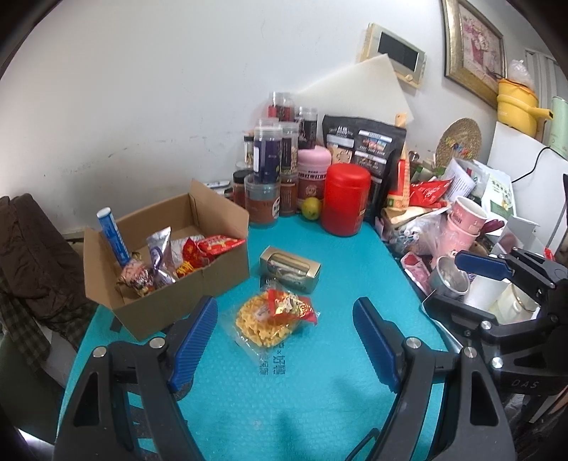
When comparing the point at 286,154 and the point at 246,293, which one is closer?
the point at 246,293

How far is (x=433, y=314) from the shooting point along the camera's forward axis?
11.3cm

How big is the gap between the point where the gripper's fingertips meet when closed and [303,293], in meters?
0.241

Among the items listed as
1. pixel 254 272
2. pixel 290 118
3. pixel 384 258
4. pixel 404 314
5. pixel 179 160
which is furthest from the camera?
pixel 179 160

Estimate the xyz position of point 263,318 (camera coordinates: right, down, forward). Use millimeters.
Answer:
(-27, 109, 287)

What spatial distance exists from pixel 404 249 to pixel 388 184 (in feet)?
0.511

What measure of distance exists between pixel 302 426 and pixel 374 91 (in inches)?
30.13

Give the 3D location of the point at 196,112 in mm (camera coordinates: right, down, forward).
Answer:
(-244, -360, 504)

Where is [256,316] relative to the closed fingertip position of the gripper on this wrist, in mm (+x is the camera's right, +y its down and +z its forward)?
(-36, 72, 159)

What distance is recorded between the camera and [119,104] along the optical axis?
42.2 centimetres

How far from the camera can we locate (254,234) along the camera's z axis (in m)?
0.493

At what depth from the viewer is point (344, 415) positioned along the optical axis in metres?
0.198

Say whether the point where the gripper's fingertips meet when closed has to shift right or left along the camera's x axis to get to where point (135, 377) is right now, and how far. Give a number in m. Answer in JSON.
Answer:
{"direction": "left", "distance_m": 0.057}

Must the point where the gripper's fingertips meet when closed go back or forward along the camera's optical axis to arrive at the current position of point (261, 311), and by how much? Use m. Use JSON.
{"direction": "forward", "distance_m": 0.165}

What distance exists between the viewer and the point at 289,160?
46.6 centimetres

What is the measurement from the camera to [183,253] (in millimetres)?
366

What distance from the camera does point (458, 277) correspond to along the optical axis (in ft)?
1.132

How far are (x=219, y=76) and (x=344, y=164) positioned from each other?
1.359 feet

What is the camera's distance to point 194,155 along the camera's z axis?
580 millimetres

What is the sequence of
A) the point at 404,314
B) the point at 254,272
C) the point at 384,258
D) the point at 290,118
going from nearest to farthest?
the point at 404,314 → the point at 254,272 → the point at 384,258 → the point at 290,118

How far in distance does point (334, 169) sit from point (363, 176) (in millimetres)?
63

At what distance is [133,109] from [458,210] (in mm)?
869

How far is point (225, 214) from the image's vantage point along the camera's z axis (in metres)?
0.371

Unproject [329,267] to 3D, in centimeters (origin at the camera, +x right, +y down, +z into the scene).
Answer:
(9.1, 5.3, 41.6)

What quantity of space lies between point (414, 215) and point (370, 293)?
0.230 meters

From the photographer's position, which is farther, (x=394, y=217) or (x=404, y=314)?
(x=394, y=217)

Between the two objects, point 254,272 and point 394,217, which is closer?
point 254,272
